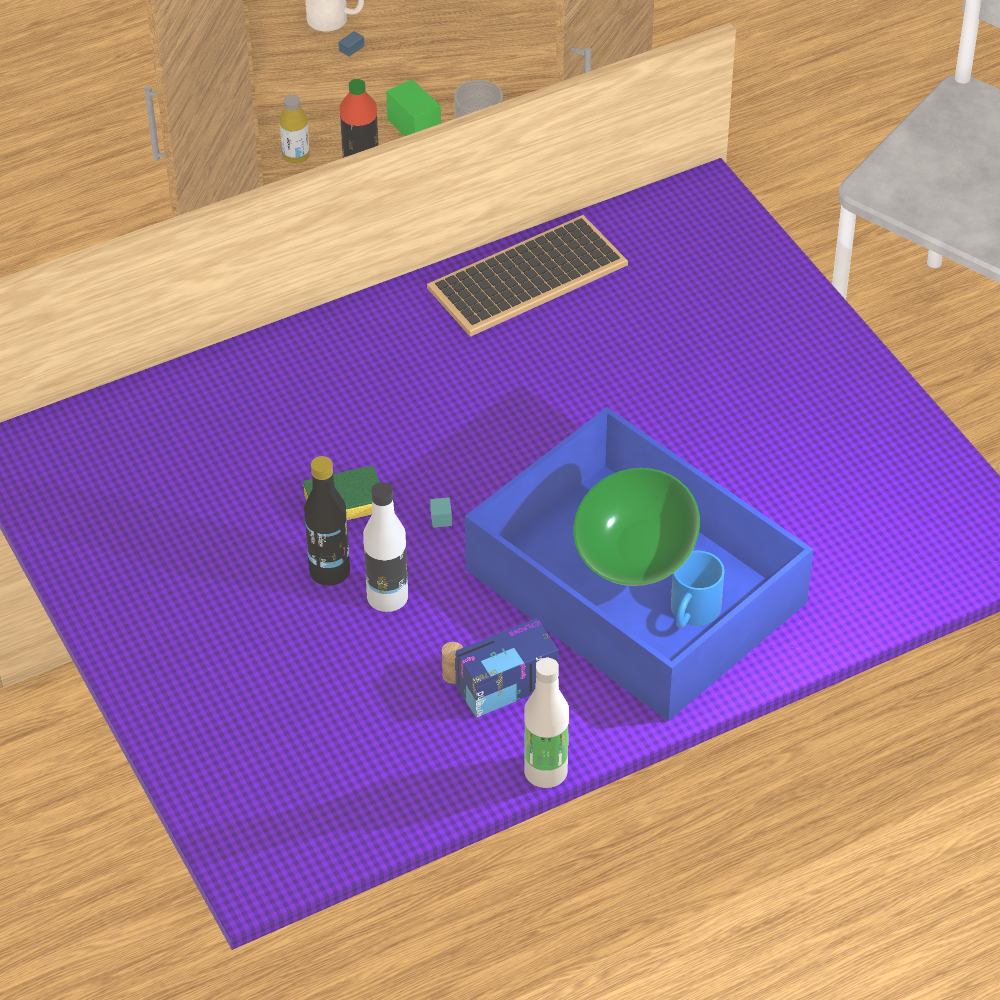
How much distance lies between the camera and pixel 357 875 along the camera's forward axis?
12.450 ft

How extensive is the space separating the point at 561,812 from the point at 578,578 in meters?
0.619

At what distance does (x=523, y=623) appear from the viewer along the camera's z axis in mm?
3981

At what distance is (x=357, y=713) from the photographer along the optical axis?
13.044 feet

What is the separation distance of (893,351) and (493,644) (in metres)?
1.619

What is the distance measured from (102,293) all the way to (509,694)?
35.42 inches

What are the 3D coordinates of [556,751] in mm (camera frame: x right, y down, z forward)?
(77, 341, 3832)

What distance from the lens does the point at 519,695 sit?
3.982 metres

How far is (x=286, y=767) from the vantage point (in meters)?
3.914

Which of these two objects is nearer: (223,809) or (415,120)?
(223,809)

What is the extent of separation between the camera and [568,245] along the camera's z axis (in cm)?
458.6

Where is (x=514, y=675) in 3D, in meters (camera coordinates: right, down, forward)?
(0.020, 0.245, 3.942)

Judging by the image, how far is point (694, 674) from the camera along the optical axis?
394.3cm

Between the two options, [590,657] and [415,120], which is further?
[415,120]

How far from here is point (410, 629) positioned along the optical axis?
4076 mm

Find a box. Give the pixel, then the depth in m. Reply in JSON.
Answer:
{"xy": [502, 666], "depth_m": 3.930}

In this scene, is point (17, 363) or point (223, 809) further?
point (17, 363)

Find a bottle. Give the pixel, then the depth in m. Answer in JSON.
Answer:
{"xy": [385, 553], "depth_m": 4.001}

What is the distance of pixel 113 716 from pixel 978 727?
5.048 ft
